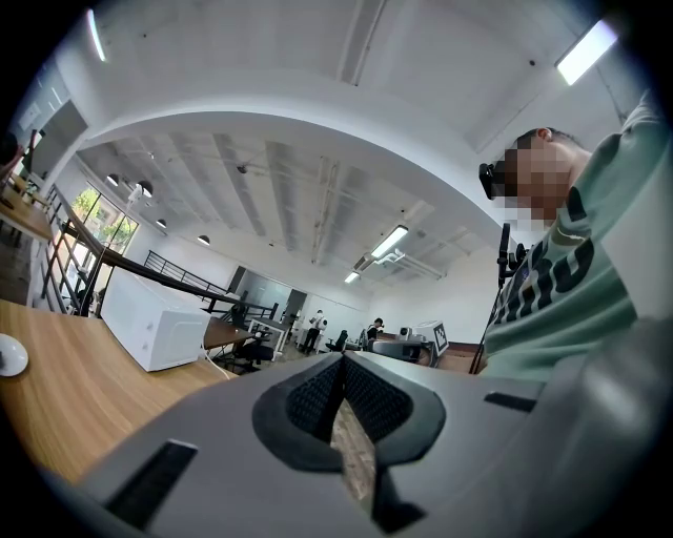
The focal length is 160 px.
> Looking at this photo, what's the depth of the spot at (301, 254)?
about 5.75 meters
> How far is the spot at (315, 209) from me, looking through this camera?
about 3.67 meters
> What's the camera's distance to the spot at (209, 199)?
about 4.08 meters
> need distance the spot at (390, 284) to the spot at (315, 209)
about 3.42 meters
